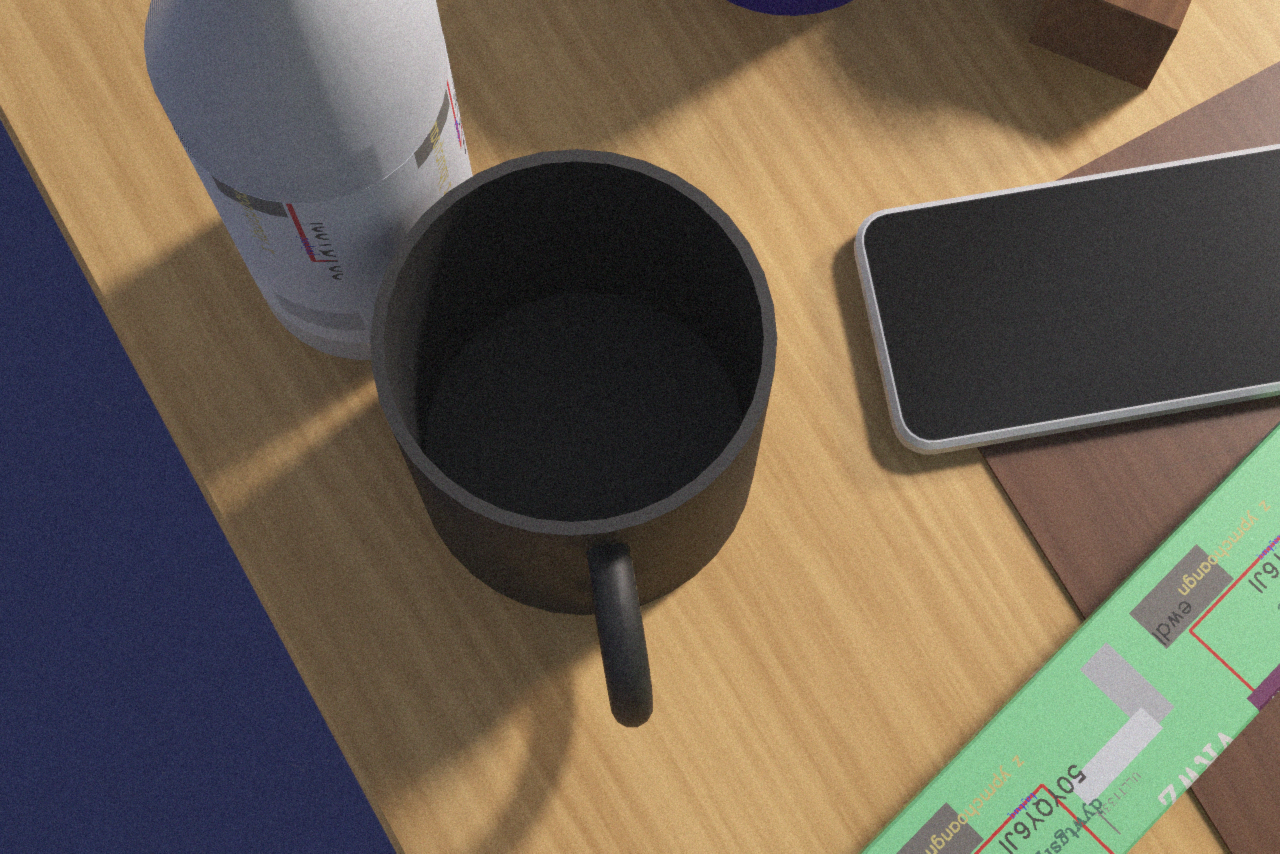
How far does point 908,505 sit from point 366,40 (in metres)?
0.20

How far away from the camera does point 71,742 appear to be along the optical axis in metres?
1.39

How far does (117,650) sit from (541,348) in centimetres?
93.9

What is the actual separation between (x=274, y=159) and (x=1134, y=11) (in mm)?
242

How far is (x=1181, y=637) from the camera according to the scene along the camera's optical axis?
1.594 feet

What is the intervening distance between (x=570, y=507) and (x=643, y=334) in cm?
5.1

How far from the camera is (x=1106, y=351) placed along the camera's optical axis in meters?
0.54

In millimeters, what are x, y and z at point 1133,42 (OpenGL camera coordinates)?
(133, 104, -548)

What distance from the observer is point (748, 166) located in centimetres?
56.2

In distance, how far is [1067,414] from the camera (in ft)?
1.75

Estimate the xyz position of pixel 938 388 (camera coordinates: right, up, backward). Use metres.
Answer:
(0.079, 0.010, -0.534)

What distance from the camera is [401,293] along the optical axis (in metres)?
0.47

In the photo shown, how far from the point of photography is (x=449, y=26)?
0.57m

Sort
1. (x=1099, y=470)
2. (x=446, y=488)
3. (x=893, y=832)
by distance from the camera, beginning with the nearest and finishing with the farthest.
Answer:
(x=446, y=488) → (x=893, y=832) → (x=1099, y=470)

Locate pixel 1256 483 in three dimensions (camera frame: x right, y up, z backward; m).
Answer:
(0.151, -0.014, -0.496)

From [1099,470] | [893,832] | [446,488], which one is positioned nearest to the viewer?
[446,488]

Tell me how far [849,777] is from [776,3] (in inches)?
8.46

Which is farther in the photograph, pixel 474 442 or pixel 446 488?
pixel 474 442

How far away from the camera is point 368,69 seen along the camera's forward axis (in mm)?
414

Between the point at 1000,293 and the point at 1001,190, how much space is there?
0.03m

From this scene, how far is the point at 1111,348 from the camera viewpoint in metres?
0.54
